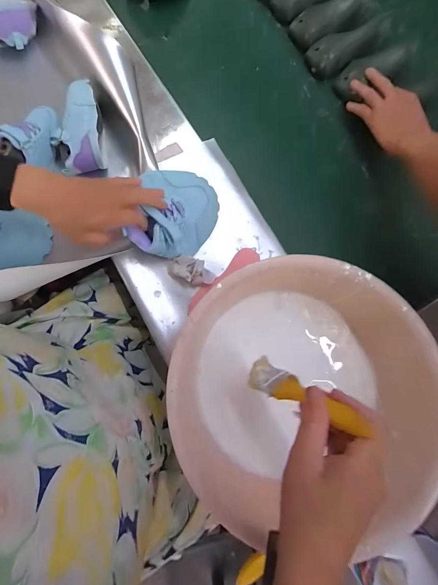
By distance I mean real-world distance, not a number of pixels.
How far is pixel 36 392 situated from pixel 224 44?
69.5 centimetres

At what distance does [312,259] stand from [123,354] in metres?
0.318

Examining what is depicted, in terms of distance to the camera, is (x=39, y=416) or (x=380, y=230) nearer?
(x=39, y=416)

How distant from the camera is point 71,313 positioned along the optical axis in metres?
0.461

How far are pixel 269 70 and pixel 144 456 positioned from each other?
0.681 meters

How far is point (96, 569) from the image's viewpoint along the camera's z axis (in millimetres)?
221

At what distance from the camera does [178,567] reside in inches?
48.07

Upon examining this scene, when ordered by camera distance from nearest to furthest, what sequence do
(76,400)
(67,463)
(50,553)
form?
(50,553) < (67,463) < (76,400)

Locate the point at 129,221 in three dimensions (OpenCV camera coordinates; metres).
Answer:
(-0.126, -0.102, 0.404)

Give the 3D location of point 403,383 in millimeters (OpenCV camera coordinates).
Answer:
(223, 106, 410)

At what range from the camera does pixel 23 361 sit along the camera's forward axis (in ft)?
0.824

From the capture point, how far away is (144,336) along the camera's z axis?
52.5cm

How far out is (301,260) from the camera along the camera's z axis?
38.1 cm

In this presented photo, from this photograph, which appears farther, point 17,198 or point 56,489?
point 17,198

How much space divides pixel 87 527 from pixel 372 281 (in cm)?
36.1

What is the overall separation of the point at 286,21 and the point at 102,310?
0.694 metres

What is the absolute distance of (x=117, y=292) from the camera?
0.530 meters

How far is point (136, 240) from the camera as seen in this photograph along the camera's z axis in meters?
0.434

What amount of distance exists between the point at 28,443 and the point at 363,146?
0.660 meters

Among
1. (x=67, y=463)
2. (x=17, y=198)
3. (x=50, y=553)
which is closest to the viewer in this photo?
(x=50, y=553)

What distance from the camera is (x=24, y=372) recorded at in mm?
243

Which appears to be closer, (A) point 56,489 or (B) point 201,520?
(A) point 56,489

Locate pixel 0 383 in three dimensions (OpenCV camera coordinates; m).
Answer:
(-0.160, 0.064, 0.219)
